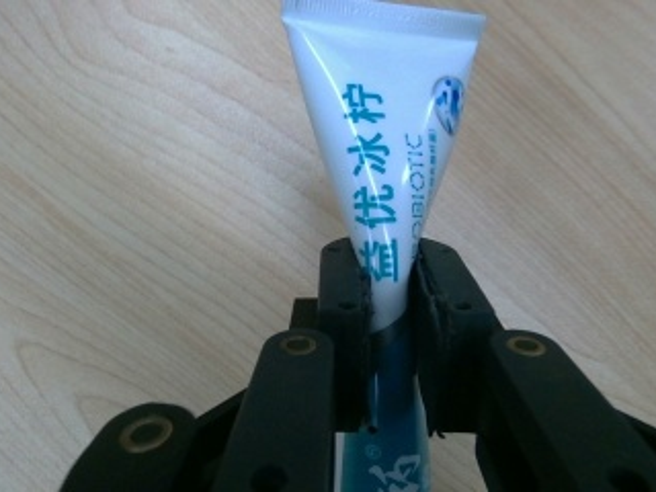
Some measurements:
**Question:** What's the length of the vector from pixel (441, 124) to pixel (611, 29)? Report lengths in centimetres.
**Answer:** ~14.8 cm

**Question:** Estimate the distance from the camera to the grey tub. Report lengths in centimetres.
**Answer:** not in view

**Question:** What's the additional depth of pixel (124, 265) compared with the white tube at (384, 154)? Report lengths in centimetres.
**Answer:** ~8.3 cm

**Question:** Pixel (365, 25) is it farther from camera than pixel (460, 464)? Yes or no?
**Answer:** no

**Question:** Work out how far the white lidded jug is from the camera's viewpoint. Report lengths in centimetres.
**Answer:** no white lidded jug in view

